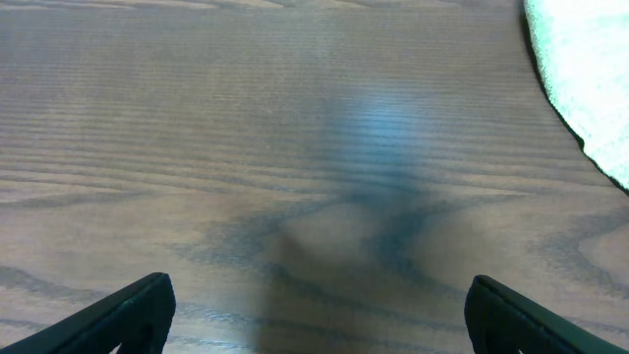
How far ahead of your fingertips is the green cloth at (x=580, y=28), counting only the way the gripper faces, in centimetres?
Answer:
The green cloth: 21.1 cm.
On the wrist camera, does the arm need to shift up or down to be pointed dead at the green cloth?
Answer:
That's a move up.
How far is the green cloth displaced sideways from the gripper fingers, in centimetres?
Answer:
It's 21.2 cm right.
